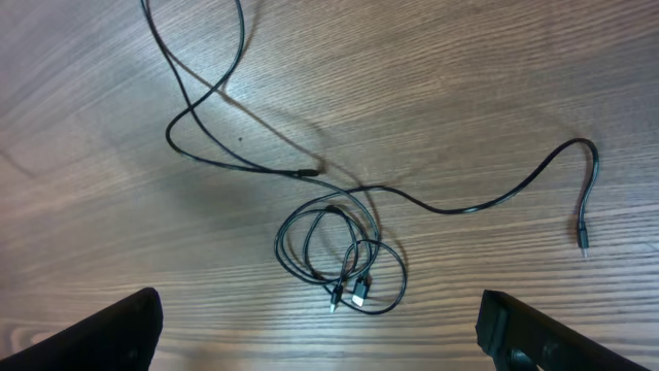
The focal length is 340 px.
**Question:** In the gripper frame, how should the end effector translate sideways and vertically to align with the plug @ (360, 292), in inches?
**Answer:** Right by 1.4 inches, then down by 6.8 inches

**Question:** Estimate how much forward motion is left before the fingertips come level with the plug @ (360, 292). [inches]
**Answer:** 7.7 inches

